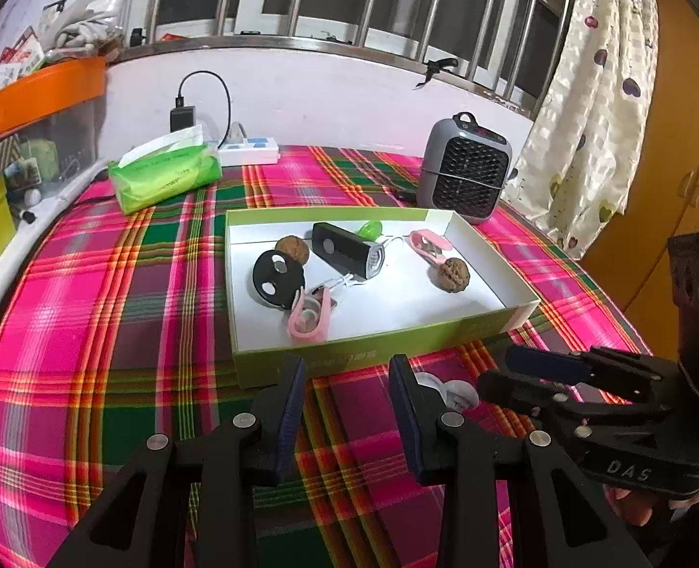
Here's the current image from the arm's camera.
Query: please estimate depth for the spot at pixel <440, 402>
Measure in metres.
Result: approx. 0.088 metres
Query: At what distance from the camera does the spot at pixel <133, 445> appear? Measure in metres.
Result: approx. 0.110 metres
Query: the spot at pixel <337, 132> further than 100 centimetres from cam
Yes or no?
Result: no
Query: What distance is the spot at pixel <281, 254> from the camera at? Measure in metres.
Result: approx. 0.214 metres
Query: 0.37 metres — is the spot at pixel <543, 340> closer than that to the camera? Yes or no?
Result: yes
